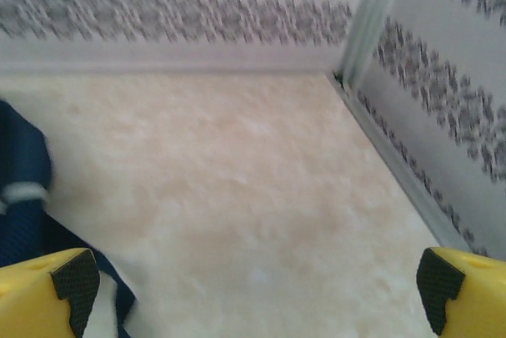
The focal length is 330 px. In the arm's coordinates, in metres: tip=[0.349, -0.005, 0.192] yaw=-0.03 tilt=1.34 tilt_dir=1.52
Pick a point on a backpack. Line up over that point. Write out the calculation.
Backpack: at (15, 179)
Where the gripper would land: below the picture
Gap right in the picture ≈ -0.170 m
Gap up in the picture ≈ 0.119 m
Picture right, in the arm's axes = (cos(yaw), sin(yaw)) = (cos(-0.03), sin(-0.03)) = (1.000, -0.030)
Picture up, in the arm's axes = (-sin(yaw), cos(yaw)) = (0.030, 1.000)
Move = gap right × picture right + gap up × picture up = -0.170 × (1.000, -0.030) + 0.119 × (0.030, 1.000) = (-0.166, 0.124) m
Goal = tip + move = (0.349, -0.005) + (-0.166, 0.124) = (0.183, 0.119) m
Length of the move = √((-0.166)² + 0.124²) = 0.207 m
Lined up before moving (within 0.02 m)? 0.207 ≥ 0.02, so no
